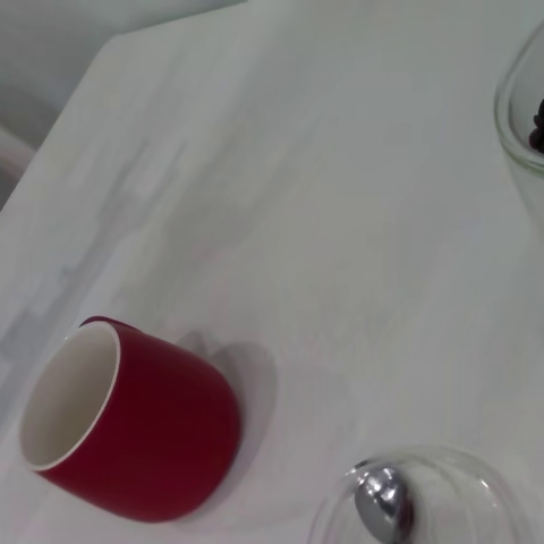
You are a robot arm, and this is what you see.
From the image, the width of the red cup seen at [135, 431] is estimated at 10.9 centimeters.
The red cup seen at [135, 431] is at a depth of 31.4 centimeters.
